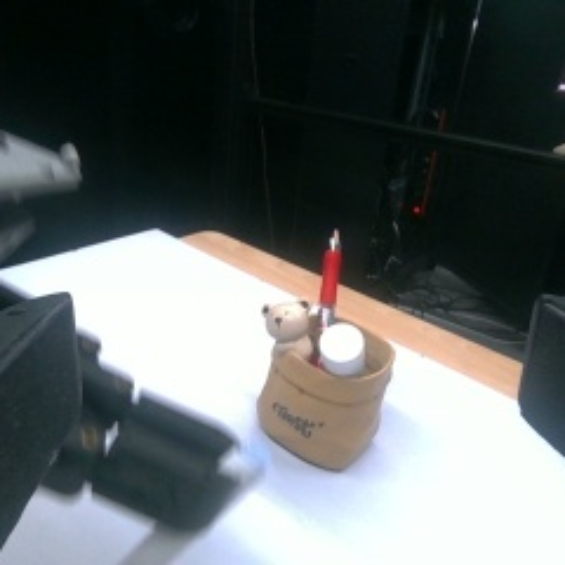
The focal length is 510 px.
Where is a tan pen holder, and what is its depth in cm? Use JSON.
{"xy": [316, 406], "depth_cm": 31.5}
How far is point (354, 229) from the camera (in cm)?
167.8
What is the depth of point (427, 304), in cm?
202.7
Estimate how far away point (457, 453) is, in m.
0.360
